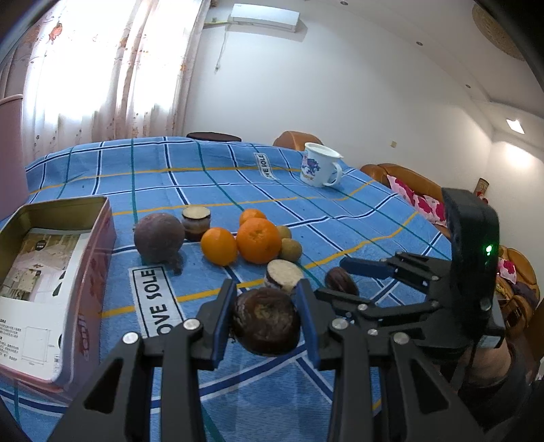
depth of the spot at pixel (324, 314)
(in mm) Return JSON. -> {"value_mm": 85}
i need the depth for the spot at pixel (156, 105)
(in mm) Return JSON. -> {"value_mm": 1539}
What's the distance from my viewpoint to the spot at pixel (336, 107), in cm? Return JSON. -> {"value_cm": 218.1}
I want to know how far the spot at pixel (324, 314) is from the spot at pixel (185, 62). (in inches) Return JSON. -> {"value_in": 101.9}
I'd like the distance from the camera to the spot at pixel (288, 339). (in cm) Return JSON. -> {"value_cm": 8.7}
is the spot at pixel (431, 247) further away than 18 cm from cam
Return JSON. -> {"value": true}
